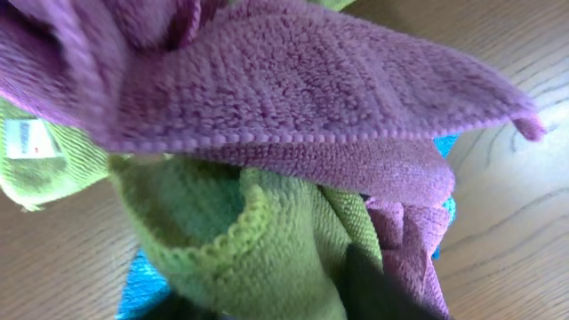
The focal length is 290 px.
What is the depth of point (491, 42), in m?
0.198
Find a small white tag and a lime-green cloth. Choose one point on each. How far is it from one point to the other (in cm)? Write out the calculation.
Small white tag: pixel (30, 141), depth ≈ 15.5 cm
Lime-green cloth: pixel (38, 180), depth ≈ 15.8 cm
Difference across the image ≈ 2.2 cm
Depth difference = 15.8 - 15.5 = 0.3 cm
Distance = √(difference across the image² + depth difference²) = √(2.2² + 0.3²) = 2.2 cm
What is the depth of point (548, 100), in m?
0.213
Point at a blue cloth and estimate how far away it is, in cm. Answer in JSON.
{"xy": [147, 289], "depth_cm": 17.4}
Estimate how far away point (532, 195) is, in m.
0.229
